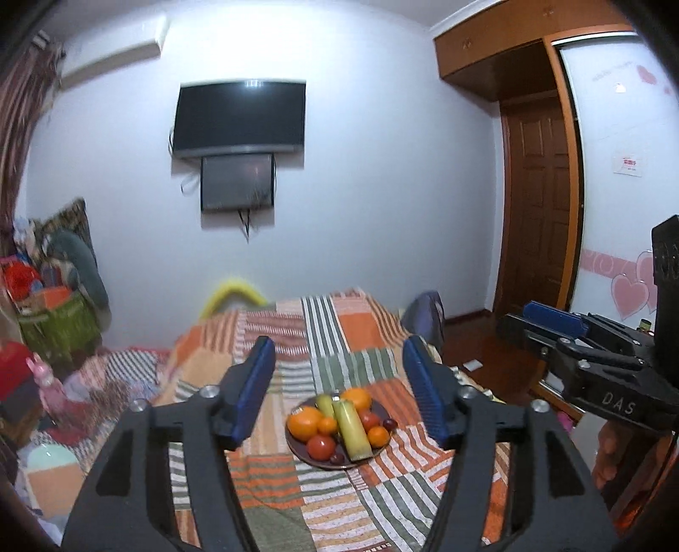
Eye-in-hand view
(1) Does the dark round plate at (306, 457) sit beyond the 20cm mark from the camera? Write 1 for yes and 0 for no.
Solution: 1
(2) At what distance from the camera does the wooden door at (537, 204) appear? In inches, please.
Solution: 61.6in
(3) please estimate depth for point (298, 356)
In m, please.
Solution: 0.651m
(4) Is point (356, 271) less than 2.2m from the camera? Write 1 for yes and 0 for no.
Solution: 1
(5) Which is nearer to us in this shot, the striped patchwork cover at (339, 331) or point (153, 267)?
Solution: the striped patchwork cover at (339, 331)
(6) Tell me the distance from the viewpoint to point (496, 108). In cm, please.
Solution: 168.4cm
